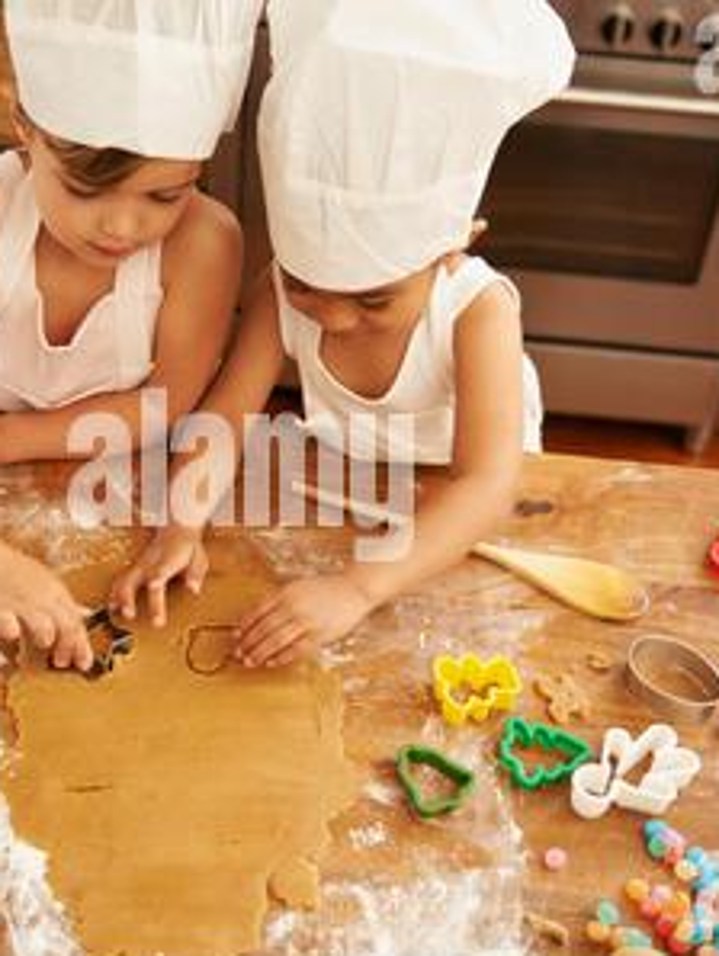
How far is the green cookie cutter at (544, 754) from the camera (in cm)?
77.9
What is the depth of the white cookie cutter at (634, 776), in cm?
76.2
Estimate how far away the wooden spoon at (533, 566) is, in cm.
90.0
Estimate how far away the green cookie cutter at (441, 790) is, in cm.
76.1
